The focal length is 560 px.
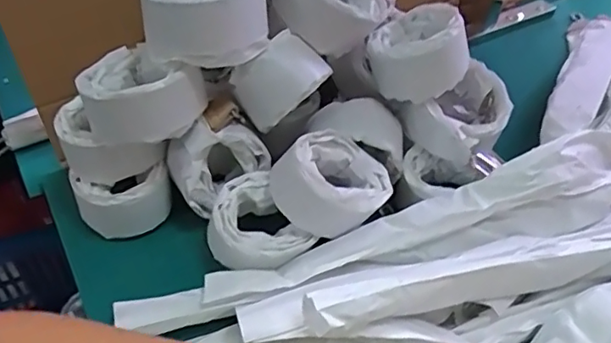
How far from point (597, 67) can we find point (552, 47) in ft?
0.54

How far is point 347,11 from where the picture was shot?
495mm

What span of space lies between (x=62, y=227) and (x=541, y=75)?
648 mm

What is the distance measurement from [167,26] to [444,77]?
0.24 m

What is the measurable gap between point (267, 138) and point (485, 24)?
0.41 meters

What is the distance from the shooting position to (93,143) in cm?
47.2

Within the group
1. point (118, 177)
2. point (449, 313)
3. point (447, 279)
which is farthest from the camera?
point (118, 177)

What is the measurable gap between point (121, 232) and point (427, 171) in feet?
0.99

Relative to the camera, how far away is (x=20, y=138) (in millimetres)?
637

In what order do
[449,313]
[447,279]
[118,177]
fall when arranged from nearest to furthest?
[447,279] < [449,313] < [118,177]

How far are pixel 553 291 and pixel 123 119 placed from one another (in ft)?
1.22

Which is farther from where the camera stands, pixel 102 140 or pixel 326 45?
pixel 326 45

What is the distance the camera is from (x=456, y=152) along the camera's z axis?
511 mm

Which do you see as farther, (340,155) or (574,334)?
(340,155)

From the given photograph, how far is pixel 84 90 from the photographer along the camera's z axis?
44.3cm

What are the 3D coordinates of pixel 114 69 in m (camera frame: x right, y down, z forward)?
(-0.162, -0.087, 0.475)

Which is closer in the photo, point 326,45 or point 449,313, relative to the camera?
point 449,313

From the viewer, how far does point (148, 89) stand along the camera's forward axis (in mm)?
434

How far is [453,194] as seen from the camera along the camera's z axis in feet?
1.61

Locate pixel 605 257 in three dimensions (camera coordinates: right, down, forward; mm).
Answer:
(240, 68, 446)

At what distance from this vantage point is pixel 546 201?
0.48m

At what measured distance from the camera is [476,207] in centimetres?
46.4

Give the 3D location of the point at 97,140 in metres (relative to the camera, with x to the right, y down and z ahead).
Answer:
(-0.175, -0.026, 0.470)
